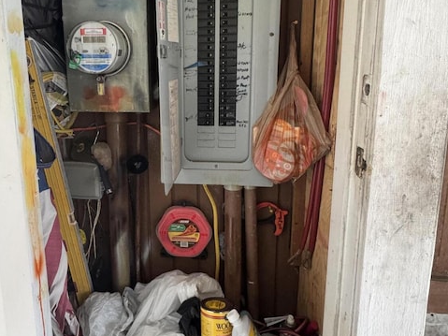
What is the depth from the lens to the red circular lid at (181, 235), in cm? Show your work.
Edge pixels: (156, 231), (212, 231)
Actual span across the line of sight ≈ 23.5 cm
Span in the image = 212 − 156 = 56 px
Focal length ≈ 350 px
Depth = focal length × actual span ÷ span in the image = 350 × 23.5 ÷ 56 = 146.9 cm
